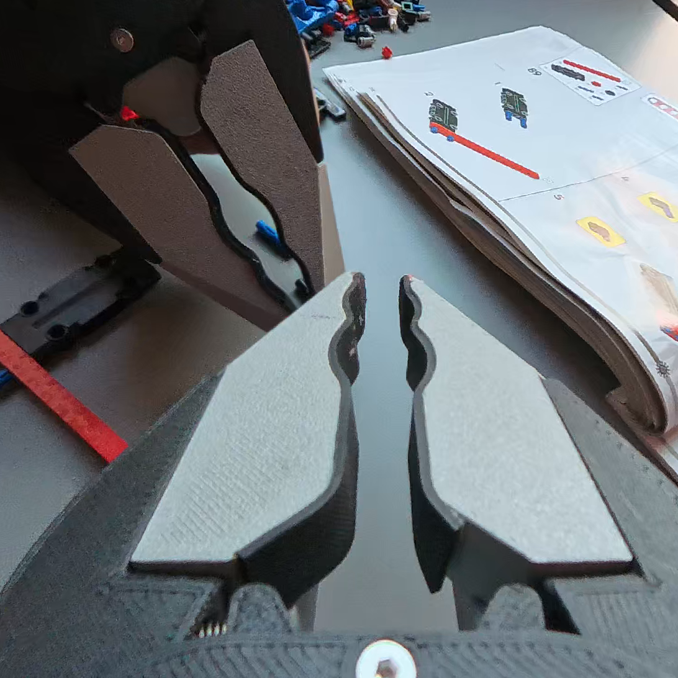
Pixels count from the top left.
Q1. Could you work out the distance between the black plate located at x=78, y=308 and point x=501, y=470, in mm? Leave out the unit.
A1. 185

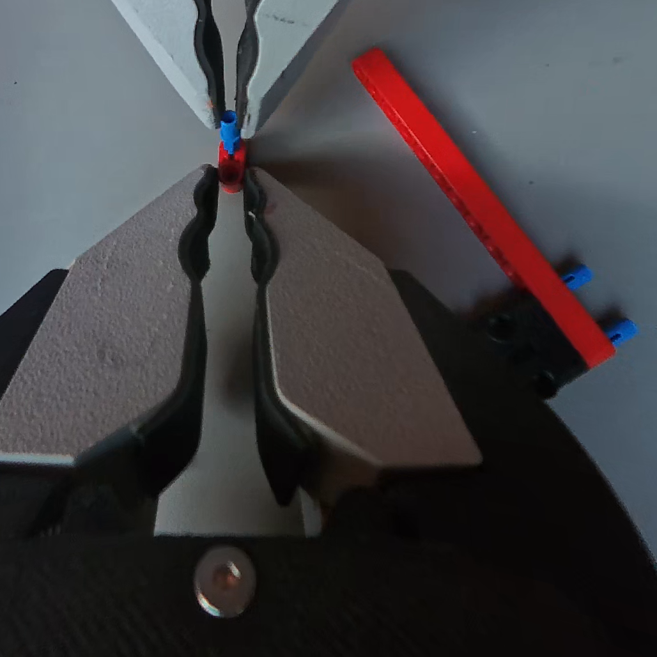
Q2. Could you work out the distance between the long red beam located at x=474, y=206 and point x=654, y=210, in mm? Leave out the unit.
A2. 49

